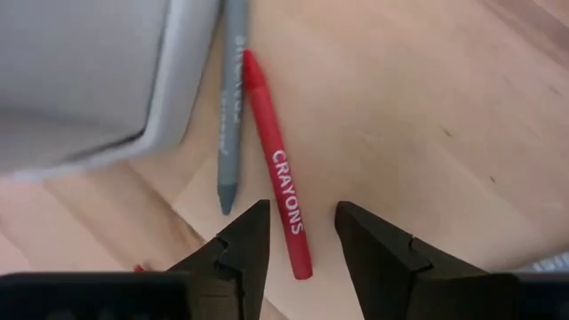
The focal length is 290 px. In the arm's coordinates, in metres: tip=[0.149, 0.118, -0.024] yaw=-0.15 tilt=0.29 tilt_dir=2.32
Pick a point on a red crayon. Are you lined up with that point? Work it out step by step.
Red crayon: at (277, 181)
Spot straight below the gripper: (309, 210)
Gap right in the picture ≈ -0.009 m
Gap up in the picture ≈ 0.014 m
Picture right, in the arm's axes = (cos(yaw), sin(yaw)) = (cos(-0.15), sin(-0.15)) = (0.989, -0.149)
Picture up, in the arm's axes = (-sin(yaw), cos(yaw)) = (0.149, 0.989)
Move = gap right * picture right + gap up * picture up = -0.009 * (0.989, -0.149) + 0.014 * (0.149, 0.989) = (-0.007, 0.015) m
Goal = tip + move = (0.149, 0.118) + (-0.007, 0.015) = (0.142, 0.133) m
Length of the move = sqrt((-0.007)^2 + 0.015^2) = 0.017 m
Lined up (within 0.02 m)? 0.017 < 0.02, so yes
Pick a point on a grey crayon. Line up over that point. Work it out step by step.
Grey crayon: at (230, 116)
Spot straight below the gripper: (309, 210)
Gap right in the picture ≈ -0.026 m
Gap up in the picture ≈ 0.036 m
Picture right, in the arm's axes = (cos(yaw), sin(yaw)) = (cos(-0.15), sin(-0.15)) = (0.989, -0.149)
Picture up, in the arm's axes = (-sin(yaw), cos(yaw)) = (0.149, 0.989)
Move = gap right * picture right + gap up * picture up = -0.026 * (0.989, -0.149) + 0.036 * (0.149, 0.989) = (-0.020, 0.039) m
Goal = tip + move = (0.149, 0.118) + (-0.020, 0.039) = (0.129, 0.157) m
Length of the move = sqrt((-0.020)^2 + 0.039^2) = 0.044 m
Lined up before moving (within 0.02 m)? 0.044 >= 0.02, so no
